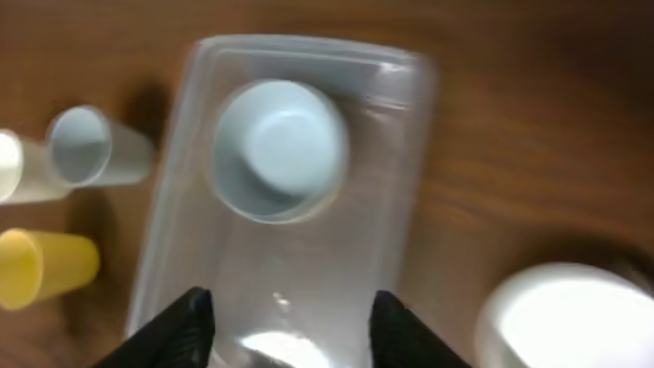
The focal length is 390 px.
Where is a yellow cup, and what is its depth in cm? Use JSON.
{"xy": [43, 264], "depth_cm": 36.4}
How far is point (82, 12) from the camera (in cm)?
49.3
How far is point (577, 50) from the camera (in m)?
0.308
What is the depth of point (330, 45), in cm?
27.3
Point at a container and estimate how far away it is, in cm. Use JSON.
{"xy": [295, 276], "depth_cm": 36.7}
